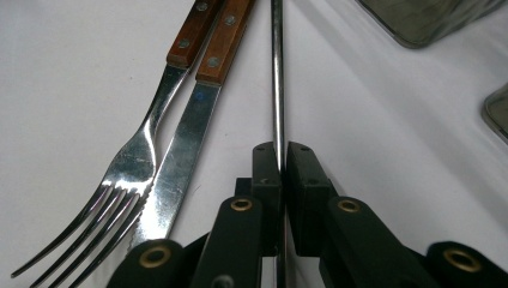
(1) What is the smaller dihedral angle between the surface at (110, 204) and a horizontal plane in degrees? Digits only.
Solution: 8
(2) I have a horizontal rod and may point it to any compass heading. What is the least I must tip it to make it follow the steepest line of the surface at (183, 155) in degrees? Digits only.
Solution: 3
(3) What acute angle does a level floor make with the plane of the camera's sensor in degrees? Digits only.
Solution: 23
